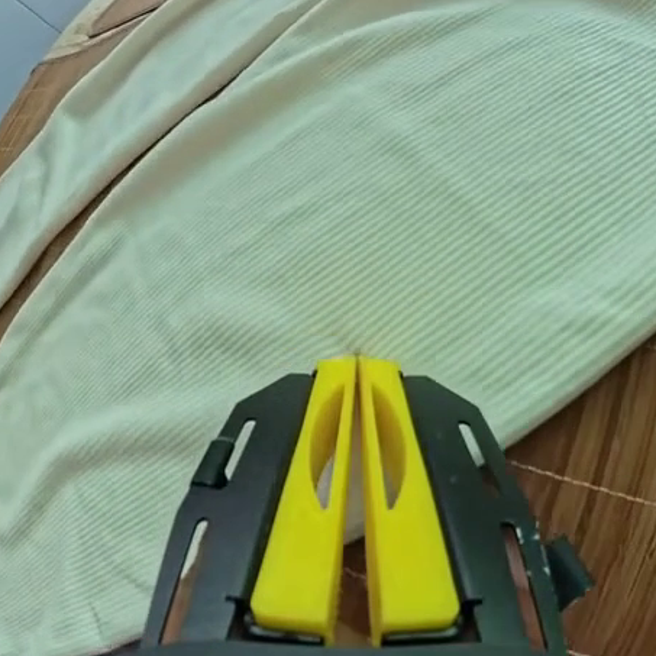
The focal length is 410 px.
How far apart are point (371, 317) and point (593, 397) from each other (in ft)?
0.409

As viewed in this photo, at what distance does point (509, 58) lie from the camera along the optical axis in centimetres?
23.0

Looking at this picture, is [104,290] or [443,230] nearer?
[443,230]

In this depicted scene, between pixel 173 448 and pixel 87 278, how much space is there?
0.196 metres

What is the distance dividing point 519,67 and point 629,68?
0.258 feet

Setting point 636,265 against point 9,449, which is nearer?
point 636,265

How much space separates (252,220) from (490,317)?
0.563ft

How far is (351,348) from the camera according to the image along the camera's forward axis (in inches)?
8.57

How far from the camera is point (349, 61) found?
27.5 centimetres

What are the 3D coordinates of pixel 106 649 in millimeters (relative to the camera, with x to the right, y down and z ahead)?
(-173, 234, 220)

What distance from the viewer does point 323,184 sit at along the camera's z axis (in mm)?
262

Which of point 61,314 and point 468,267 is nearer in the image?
point 468,267

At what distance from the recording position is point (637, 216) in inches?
6.98

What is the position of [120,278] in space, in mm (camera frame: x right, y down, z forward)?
(-176, -45, 324)

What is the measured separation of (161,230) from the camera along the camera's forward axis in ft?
1.034

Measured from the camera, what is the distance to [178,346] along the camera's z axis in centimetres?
27.6

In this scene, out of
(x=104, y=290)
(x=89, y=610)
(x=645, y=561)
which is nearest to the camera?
(x=645, y=561)

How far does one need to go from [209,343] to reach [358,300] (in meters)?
0.105

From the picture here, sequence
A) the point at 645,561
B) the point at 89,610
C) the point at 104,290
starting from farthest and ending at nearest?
the point at 104,290, the point at 89,610, the point at 645,561

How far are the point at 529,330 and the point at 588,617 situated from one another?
0.150 metres

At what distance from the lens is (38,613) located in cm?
26.3

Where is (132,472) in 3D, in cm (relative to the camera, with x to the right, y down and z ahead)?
(-14.3, 10.1, 26.4)

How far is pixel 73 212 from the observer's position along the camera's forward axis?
1.324 feet
